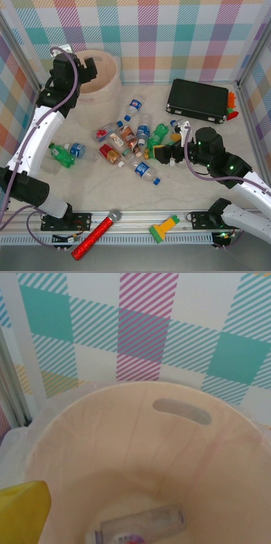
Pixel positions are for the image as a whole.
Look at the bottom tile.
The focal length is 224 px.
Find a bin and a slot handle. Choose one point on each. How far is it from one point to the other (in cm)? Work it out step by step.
Bin: pixel (122, 442), depth ≈ 35.8 cm
Slot handle: pixel (182, 412), depth ≈ 33.7 cm
Difference across the image ≈ 10.5 cm
Depth difference = 35.8 - 33.7 = 2.1 cm
Straight-line distance = sqrt(difference across the image^2 + depth difference^2) = sqrt(10.5^2 + 2.1^2) = 10.7 cm
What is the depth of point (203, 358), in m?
0.40
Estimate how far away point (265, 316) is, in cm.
33.8
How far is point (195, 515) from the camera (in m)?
0.40
